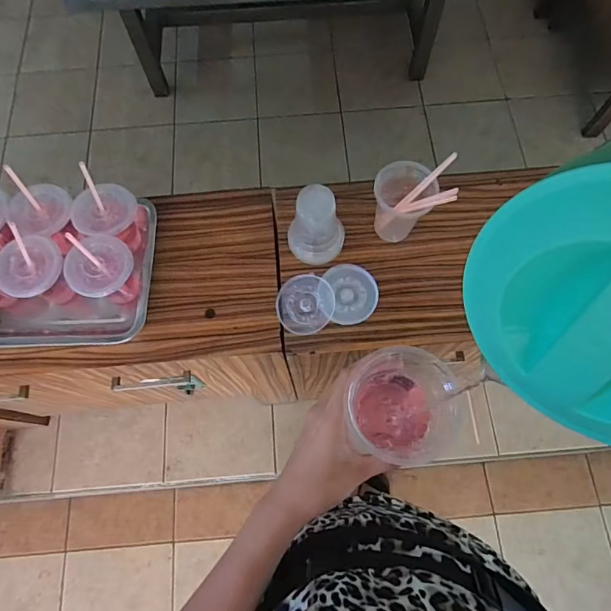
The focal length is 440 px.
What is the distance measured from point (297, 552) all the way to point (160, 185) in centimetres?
135.6

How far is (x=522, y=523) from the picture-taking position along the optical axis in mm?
1209

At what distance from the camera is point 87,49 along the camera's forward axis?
1691 millimetres

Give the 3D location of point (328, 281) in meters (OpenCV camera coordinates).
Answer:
(0.035, -0.037, 0.678)

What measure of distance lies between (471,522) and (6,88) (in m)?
2.178

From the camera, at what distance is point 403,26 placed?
1.517m

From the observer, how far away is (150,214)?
71.0 cm

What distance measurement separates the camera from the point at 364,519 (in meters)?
0.383

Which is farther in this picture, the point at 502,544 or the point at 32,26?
the point at 32,26

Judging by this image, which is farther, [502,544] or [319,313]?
[502,544]

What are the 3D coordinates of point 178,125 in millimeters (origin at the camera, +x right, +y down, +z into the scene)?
(-454, -644, 1555)

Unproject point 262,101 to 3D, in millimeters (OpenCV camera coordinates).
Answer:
(-157, -742, 1583)

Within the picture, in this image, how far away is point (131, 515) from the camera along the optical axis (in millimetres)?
1206

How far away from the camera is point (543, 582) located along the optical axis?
1.158 metres

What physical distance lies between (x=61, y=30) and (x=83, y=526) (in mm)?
1803

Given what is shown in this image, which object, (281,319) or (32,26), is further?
(32,26)

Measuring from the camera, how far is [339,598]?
28.9 centimetres

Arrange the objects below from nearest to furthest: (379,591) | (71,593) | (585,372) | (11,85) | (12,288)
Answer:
(585,372)
(379,591)
(12,288)
(71,593)
(11,85)

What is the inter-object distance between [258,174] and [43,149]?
2.474 feet

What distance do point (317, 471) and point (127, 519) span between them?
1.109m

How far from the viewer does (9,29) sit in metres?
1.718

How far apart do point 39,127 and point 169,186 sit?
55.0 cm

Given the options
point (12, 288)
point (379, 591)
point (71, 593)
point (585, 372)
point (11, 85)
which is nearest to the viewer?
point (585, 372)
